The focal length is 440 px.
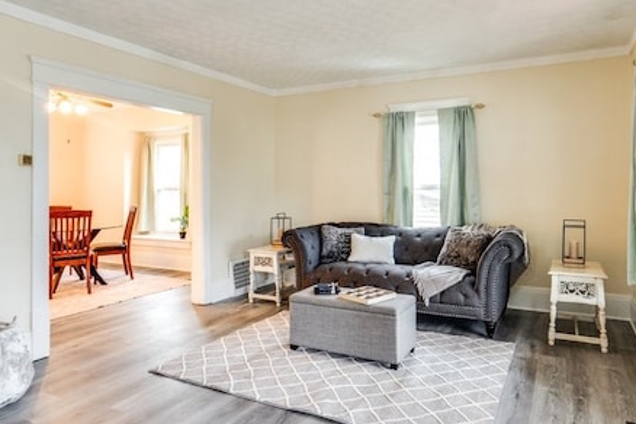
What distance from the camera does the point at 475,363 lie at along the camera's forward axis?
125 inches

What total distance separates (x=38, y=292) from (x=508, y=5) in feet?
13.4

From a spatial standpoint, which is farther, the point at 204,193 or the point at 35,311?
the point at 204,193

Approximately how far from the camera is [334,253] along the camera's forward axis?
480 cm

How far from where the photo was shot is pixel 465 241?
410 cm

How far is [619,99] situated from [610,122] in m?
0.23

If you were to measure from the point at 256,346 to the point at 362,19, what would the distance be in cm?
273

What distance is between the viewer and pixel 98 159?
7.76 metres

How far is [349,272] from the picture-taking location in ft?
14.1

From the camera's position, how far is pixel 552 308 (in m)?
3.45

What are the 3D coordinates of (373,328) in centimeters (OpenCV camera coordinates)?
(41, 82, 316)

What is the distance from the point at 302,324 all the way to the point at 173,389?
0.97 meters

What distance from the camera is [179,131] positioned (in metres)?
7.22

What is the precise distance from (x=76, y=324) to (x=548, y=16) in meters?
4.93

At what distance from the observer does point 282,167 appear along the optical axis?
5966mm

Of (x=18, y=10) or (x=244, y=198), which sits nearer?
(x=18, y=10)

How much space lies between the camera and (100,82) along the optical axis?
12.6 feet

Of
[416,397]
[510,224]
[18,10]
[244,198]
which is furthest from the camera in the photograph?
[244,198]

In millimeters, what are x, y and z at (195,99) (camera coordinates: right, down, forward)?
(-1299, -1217, 4771)

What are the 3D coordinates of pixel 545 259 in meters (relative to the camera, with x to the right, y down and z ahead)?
(2.33, 0.48, 4.37)

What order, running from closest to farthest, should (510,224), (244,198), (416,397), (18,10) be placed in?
(416,397) → (18,10) → (510,224) → (244,198)

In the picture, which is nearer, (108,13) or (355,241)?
(108,13)

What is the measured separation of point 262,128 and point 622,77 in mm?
4086
